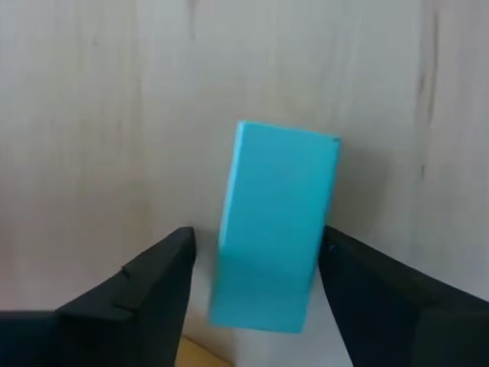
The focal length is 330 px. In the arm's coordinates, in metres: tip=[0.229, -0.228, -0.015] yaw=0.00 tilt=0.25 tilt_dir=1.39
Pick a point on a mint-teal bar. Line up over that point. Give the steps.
Mint-teal bar: pixel (281, 179)
Where the gripper would land: (259, 244)
Error right in the picture: about 0.003 m
Error up in the picture: about 0.023 m
Picture right, in the arm's axes = (cos(yaw), sin(yaw)) = (cos(0.00), sin(0.00)) = (1.000, 0.000)
Picture up, in the arm's axes = (-sin(yaw), cos(yaw)) = (0.000, 1.000)
Move = error right * picture right + error up * picture up = 0.003 * (1.000, 0.000) + 0.023 * (0.000, 1.000) = (0.003, 0.023) m
Goal = tip + move = (0.229, -0.228) + (0.003, 0.023) = (0.232, -0.205) m
Length of the move = sqrt(0.003^2 + 0.023^2) = 0.023 m
Lined up already (within 0.02 m)? 0.023 >= 0.02, so no
